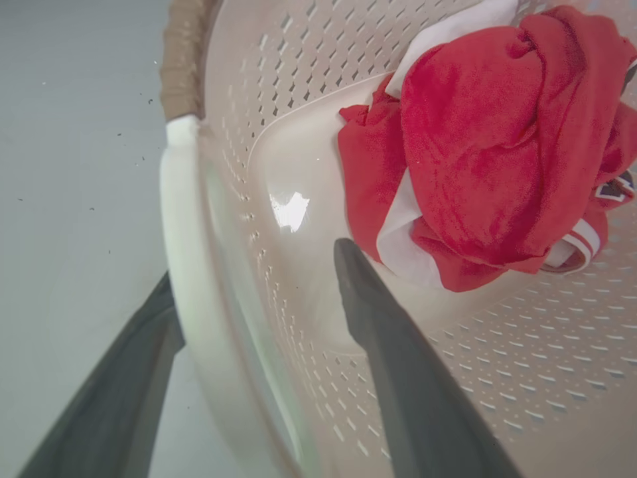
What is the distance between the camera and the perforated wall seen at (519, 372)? approximately 214 mm
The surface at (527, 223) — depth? approximately 211 mm
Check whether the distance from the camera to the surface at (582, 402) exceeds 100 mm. yes
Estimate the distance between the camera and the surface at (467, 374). approximately 223 mm
